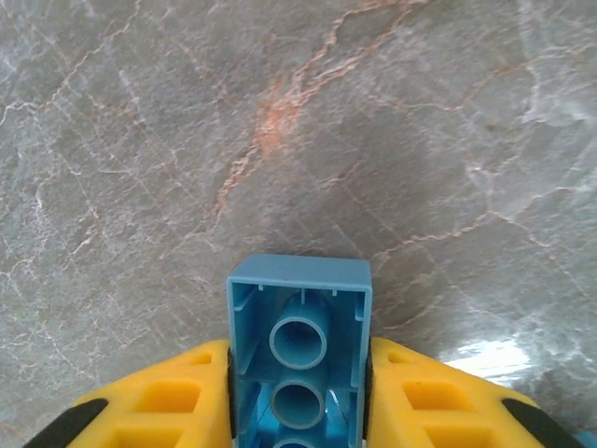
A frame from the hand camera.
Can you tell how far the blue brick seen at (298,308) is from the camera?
3.3 inches

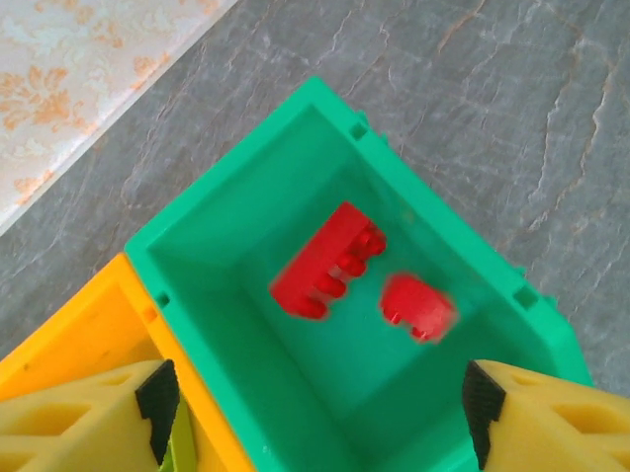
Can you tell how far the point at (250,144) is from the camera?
6.8 inches

